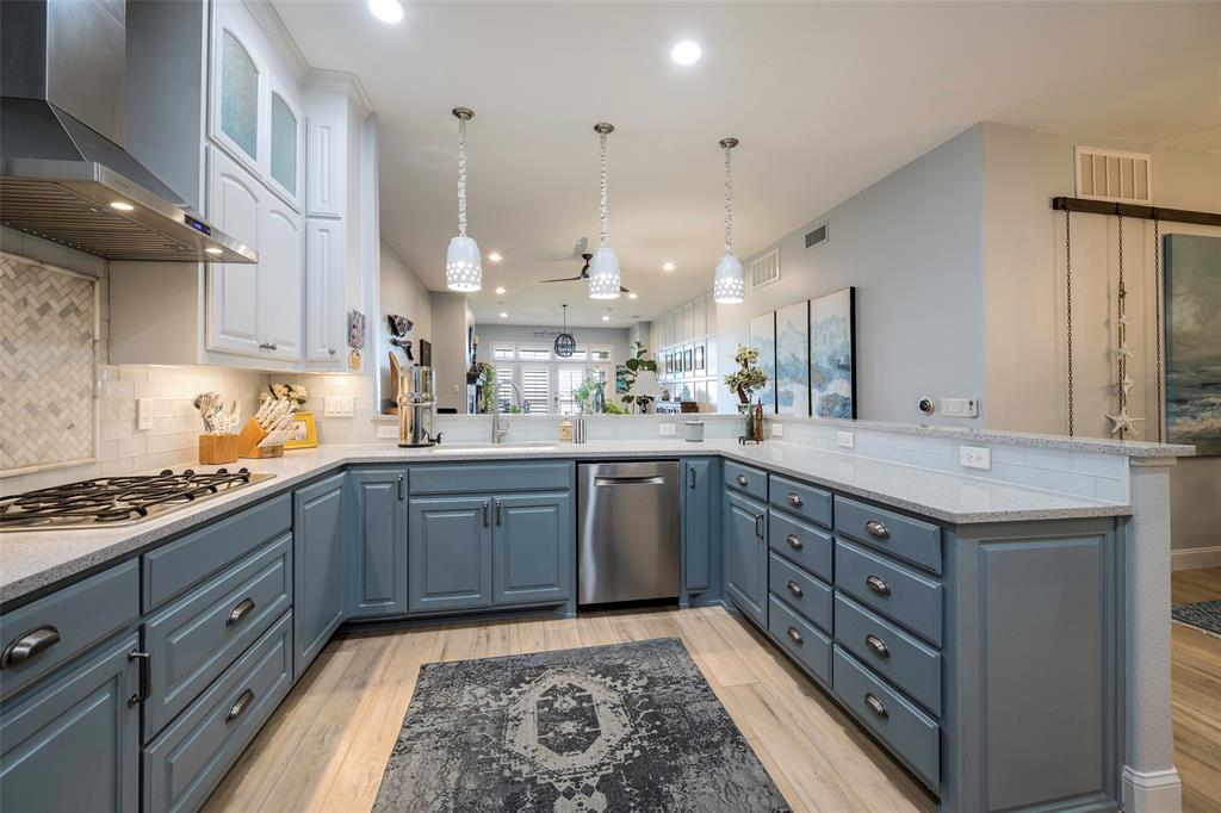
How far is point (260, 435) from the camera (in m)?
2.338
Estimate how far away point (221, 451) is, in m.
2.143
